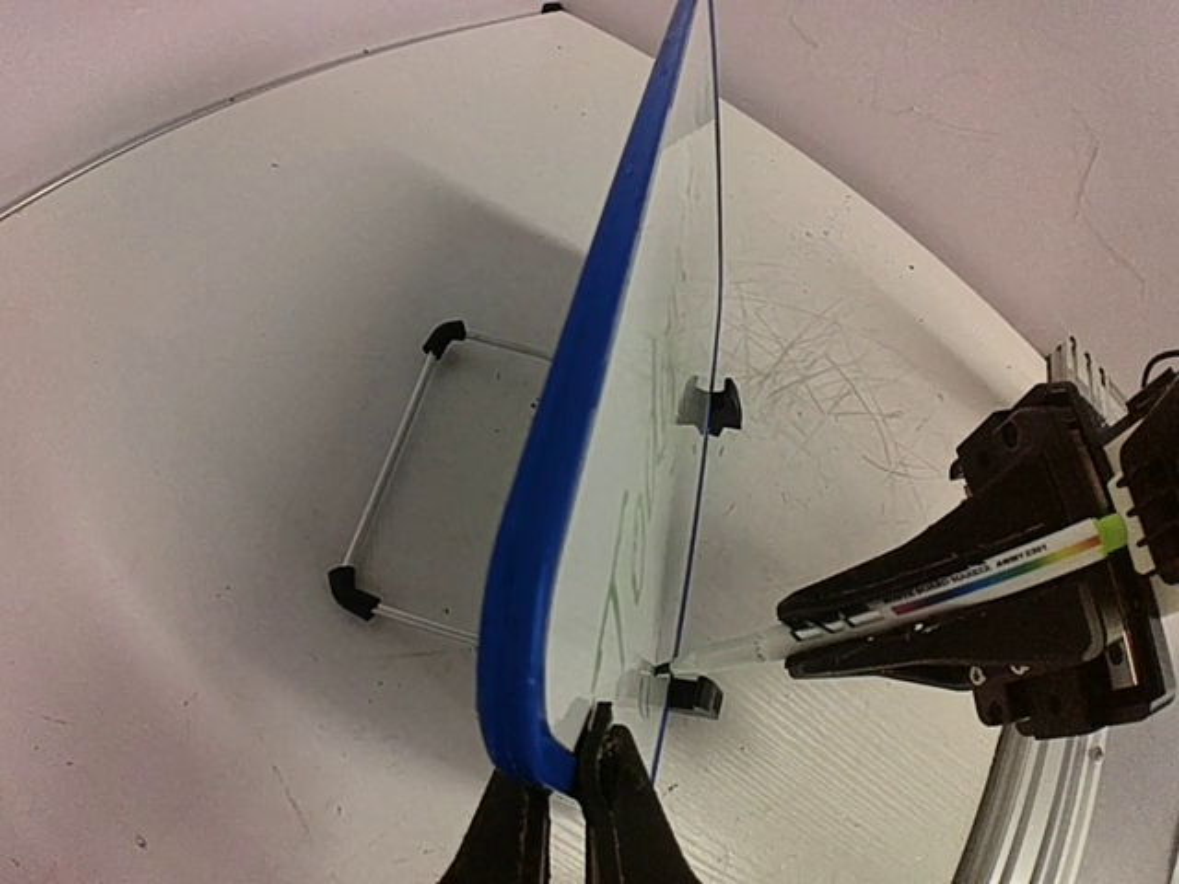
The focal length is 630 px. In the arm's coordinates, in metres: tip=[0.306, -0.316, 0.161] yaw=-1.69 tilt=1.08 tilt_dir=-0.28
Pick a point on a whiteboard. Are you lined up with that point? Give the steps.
Whiteboard: at (553, 461)
Going straight down, the gripper lands at: (461, 786)
Offset right in the picture ≈ -0.017 m (as if seen from straight overhead; perspective puts the point's pixel right of the landing spot)
Offset up in the picture ≈ 0.022 m
Picture right, in the arm's axes = (cos(yaw), sin(yaw)) = (cos(-1.69), sin(-1.69)) = (-0.119, -0.993)
Picture up, in the arm's axes = (-sin(yaw), cos(yaw)) = (0.993, -0.119)
Move = offset right × picture right + offset up × picture up = -0.017 × (-0.119, -0.993) + 0.022 × (0.993, -0.119) = (0.024, 0.014) m
Target = tip + move = (0.306, -0.316) + (0.024, 0.014) = (0.330, -0.302) m
Distance to move = √(0.024² + 0.014²) = 0.028 m
Lined up (within 0.02 m)? 0.028 ≥ 0.02, so no
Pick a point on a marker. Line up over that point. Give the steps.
Marker: at (922, 599)
Going straight down, the gripper lands at: (461, 786)
Offset right in the picture ≈ 0.090 m
Offset up in the picture ≈ 0.032 m
Picture right, in the arm's axes = (cos(yaw), sin(yaw)) = (cos(-1.69), sin(-1.69)) = (-0.119, -0.993)
Picture up, in the arm's axes = (-sin(yaw), cos(yaw)) = (0.993, -0.119)
Move = offset right × picture right + offset up × picture up = 0.090 × (-0.119, -0.993) + 0.032 × (0.993, -0.119) = (0.021, -0.093) m
Target = tip + move = (0.306, -0.316) + (0.021, -0.093) = (0.327, -0.409) m
Distance to move = √(0.021² + (-0.093)²) = 0.095 m
Lined up already (within 0.02 m)? 0.095 ≥ 0.02, so no
